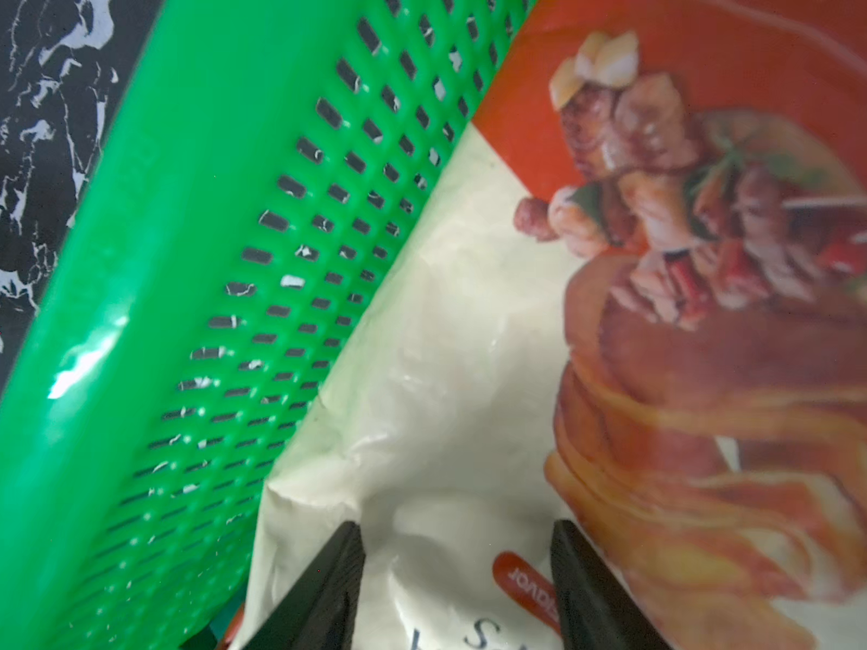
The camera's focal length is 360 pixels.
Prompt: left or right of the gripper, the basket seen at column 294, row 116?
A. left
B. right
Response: A. left

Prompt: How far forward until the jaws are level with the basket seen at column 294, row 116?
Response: 0.6 inches

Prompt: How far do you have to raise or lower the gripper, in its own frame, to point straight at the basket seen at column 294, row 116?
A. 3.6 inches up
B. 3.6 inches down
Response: A. 3.6 inches up

